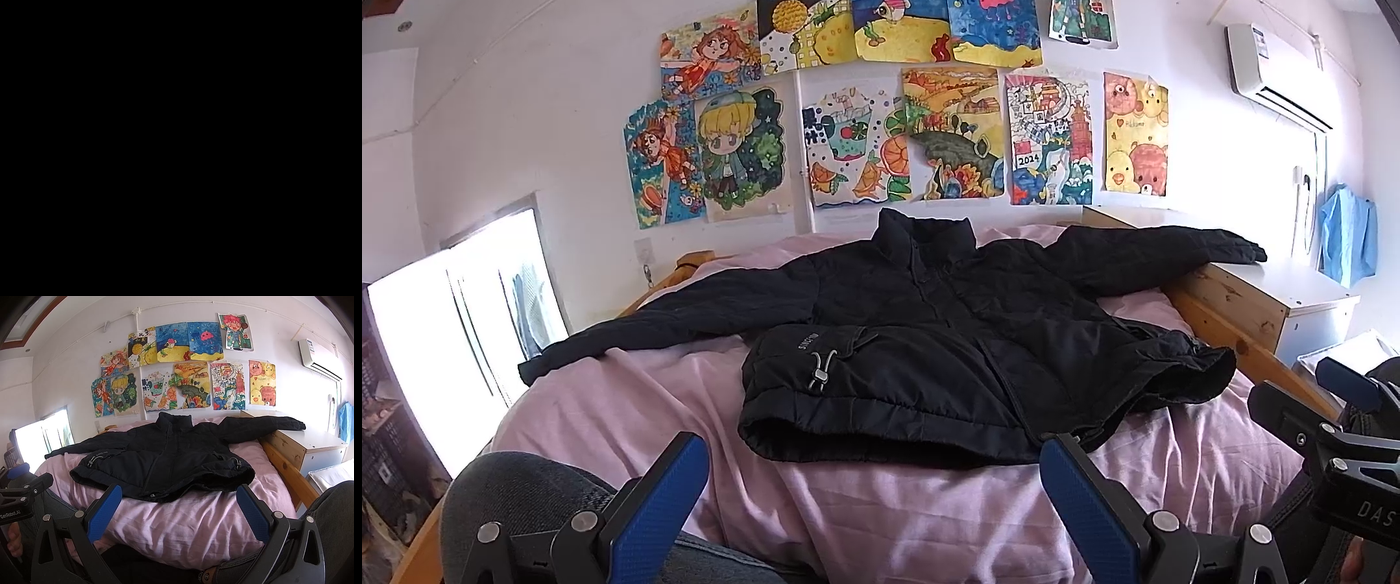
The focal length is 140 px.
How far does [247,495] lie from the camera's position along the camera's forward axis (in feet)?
0.295

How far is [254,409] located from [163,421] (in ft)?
2.355

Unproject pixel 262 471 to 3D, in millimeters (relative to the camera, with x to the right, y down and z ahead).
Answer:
(274, 94, 393)

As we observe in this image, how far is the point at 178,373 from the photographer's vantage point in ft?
3.005

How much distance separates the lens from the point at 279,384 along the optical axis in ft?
2.655

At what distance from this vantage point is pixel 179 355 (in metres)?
0.845

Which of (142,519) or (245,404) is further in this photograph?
(245,404)

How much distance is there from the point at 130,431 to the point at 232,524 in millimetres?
752

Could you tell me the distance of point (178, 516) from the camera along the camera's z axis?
0.265 m

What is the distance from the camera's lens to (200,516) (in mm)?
257

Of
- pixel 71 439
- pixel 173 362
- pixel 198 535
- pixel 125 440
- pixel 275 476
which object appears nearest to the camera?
pixel 198 535

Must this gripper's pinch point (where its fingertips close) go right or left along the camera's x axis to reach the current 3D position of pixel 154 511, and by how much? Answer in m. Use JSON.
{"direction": "left", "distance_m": 0.059}

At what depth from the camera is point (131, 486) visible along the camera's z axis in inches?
13.14

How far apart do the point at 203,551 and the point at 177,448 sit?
1.596ft

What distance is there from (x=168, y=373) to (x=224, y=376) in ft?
1.368

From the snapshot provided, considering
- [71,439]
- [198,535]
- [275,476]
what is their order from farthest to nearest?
[71,439] > [275,476] > [198,535]

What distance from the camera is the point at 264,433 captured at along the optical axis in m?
0.544

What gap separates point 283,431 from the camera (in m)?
0.449

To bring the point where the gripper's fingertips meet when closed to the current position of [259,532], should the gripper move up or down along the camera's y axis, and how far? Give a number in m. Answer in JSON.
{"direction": "down", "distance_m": 0.021}

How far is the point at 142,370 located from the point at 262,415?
930 millimetres

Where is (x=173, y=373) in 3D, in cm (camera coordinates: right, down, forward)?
(-4.7, -52.1, 91.7)

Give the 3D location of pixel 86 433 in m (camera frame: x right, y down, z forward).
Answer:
(-1.020, -0.111, 1.235)

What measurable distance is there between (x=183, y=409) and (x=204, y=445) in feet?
1.562

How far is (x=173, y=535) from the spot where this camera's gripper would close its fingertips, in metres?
0.192

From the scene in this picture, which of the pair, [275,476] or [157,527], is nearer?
[157,527]

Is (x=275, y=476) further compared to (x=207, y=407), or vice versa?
(x=207, y=407)

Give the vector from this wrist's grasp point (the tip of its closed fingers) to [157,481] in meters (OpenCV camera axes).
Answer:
(-0.063, 0.071, 0.242)
